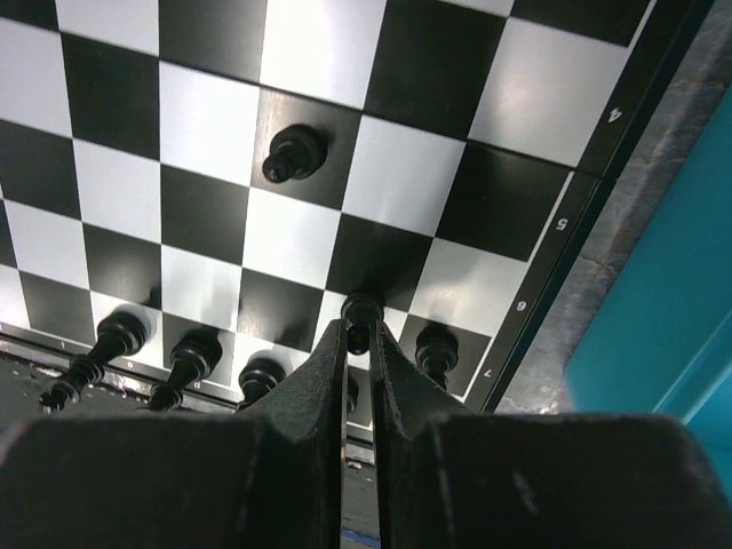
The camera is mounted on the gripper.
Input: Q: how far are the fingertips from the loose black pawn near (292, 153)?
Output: 6 centimeters
